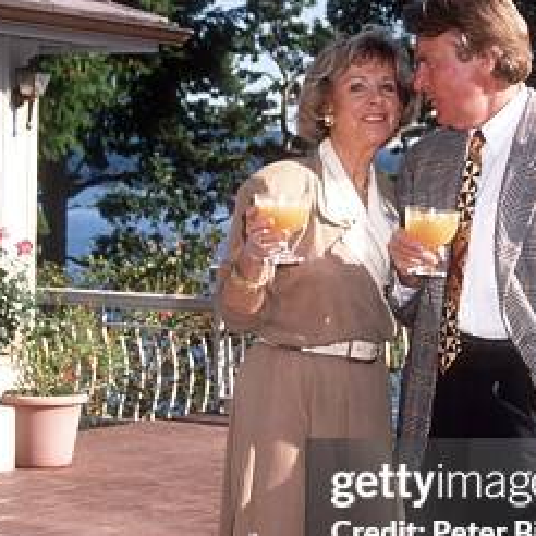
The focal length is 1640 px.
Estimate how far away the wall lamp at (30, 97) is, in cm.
972.7
